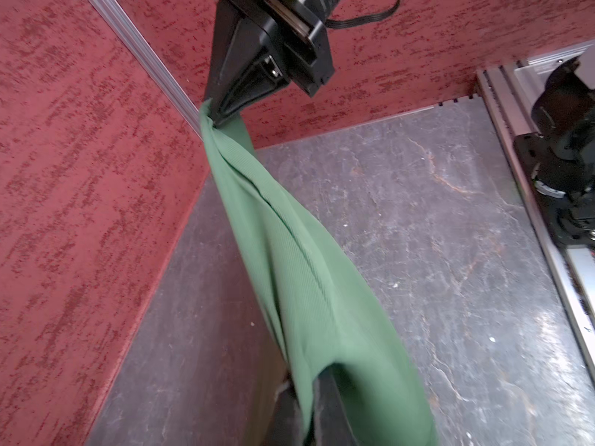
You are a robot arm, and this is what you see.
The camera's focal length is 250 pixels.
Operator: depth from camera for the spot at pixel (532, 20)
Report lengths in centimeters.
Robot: 45.7 centimeters.
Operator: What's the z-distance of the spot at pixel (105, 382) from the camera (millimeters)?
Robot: 509 millimeters.
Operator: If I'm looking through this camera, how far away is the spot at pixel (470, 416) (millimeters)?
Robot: 270 millimeters.
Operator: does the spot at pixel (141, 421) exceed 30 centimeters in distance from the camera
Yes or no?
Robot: Yes.
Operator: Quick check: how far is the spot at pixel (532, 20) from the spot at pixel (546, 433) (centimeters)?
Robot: 63.4 centimeters.
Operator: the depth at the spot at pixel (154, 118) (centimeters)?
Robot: 65.7 centimeters.
